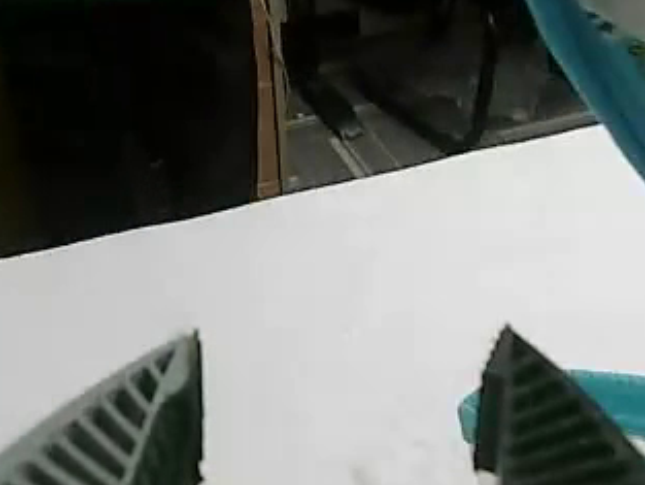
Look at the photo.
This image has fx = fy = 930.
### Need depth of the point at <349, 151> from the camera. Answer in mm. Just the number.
2355

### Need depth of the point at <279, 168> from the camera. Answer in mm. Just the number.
1727

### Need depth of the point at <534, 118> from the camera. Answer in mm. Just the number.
2453

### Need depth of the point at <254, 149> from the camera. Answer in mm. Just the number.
1509

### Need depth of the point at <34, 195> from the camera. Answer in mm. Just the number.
1427

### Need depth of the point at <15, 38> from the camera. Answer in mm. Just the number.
1249

